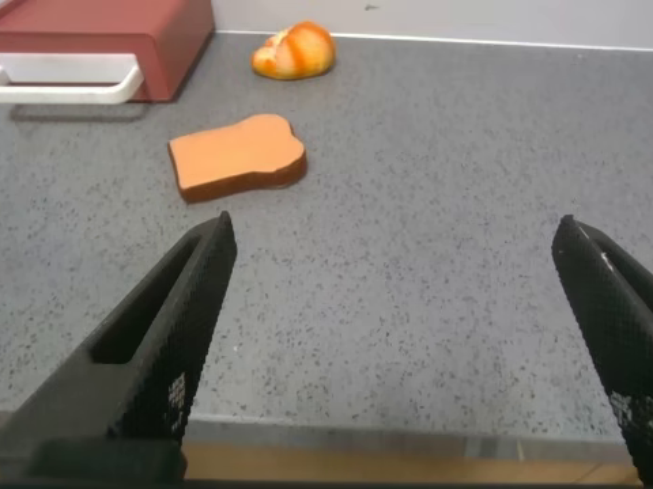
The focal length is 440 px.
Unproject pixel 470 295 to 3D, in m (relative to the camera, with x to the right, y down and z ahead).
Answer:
(0.106, 0.038, 0.318)

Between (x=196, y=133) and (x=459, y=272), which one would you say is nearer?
(x=459, y=272)

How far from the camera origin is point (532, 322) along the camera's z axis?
30.0cm

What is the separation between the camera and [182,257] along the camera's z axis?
100 mm

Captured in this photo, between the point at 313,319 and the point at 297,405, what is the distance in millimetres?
62

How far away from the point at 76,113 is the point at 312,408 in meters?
0.44

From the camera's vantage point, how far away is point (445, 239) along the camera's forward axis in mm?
357

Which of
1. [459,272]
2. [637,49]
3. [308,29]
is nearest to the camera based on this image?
[459,272]

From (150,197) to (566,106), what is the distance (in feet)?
1.52

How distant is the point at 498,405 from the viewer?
0.26 m

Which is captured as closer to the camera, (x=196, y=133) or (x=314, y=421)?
(x=314, y=421)

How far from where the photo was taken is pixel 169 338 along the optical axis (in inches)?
3.13

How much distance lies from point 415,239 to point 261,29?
456 mm

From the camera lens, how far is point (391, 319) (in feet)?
1.01

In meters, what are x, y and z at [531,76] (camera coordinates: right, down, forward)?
(0.263, -0.216, 0.548)

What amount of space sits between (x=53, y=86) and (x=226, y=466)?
1.474ft

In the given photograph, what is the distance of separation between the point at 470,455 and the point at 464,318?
8.9cm

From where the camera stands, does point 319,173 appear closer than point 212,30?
Yes

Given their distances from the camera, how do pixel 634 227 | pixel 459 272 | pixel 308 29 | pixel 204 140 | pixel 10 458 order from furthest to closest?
pixel 308 29, pixel 204 140, pixel 634 227, pixel 459 272, pixel 10 458

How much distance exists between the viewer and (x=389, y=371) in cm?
28.1

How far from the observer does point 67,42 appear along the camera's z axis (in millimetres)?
471

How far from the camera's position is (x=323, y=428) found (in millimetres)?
260

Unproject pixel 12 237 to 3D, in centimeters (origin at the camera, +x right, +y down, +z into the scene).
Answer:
(-25.6, -0.6, 38.0)
